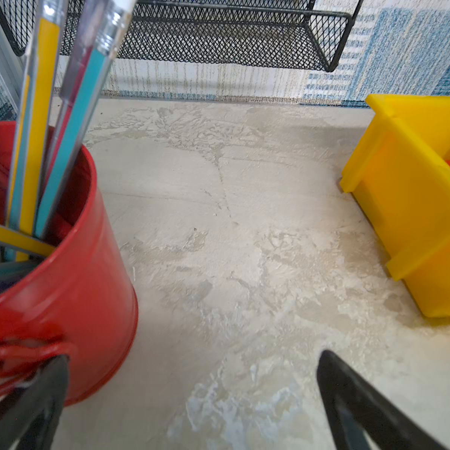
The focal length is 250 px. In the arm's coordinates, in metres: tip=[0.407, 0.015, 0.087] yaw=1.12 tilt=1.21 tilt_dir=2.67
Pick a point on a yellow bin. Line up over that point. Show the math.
Yellow bin: at (444, 238)
Where the gripper would land: (191, 396)
Error right in the picture ≈ 0.149 m
Error up in the picture ≈ 0.063 m
Picture right, in the arm's axes = (cos(yaw), sin(yaw)) = (cos(1.12), sin(1.12)) = (0.436, 0.900)
Picture up, in the arm's axes = (-sin(yaw), cos(yaw)) = (-0.900, 0.436)
Move = error right × picture right + error up × picture up = 0.149 × (0.436, 0.900) + 0.063 × (-0.900, 0.436) = (0.008, 0.162) m
Target = tip + move = (0.407, 0.015) + (0.008, 0.162) = (0.415, 0.177) m
Distance to move = √(0.008² + 0.162²) = 0.162 m
Already lined up (within 0.02 m)? 0.162 ≥ 0.02, so no
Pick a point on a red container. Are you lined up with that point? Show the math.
Red container: at (15, 332)
Where the gripper would land: (191, 396)
Error right in the picture ≈ -0.057 m
Error up in the picture ≈ 0.001 m
Picture right, in the arm's axes = (cos(yaw), sin(yaw)) = (cos(1.12), sin(1.12)) = (0.436, 0.900)
Picture up, in the arm's axes = (-sin(yaw), cos(yaw)) = (-0.900, 0.436)
Move = error right × picture right + error up × picture up = -0.057 × (0.436, 0.900) + 0.001 × (-0.900, 0.436) = (-0.026, -0.051) m
Target = tip + move = (0.407, 0.015) + (-0.026, -0.051) = (0.381, -0.036) m
Distance to move = √((-0.026)² + (-0.051)²) = 0.057 m
Lined up (within 0.02 m)? 0.057 ≥ 0.02, so no
